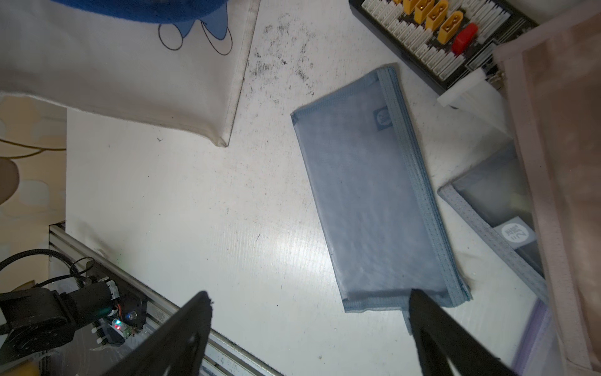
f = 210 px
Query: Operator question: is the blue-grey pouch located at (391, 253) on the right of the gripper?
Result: Yes
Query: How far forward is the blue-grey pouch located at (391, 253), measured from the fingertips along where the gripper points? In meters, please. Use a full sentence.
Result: For the fingertips to be even with the blue-grey pouch located at (391, 253), the arm must advance 0.103 meters.
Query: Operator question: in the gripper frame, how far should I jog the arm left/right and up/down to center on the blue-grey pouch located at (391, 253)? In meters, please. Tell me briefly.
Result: Shift 0.088 meters to the right and 0.070 meters down.
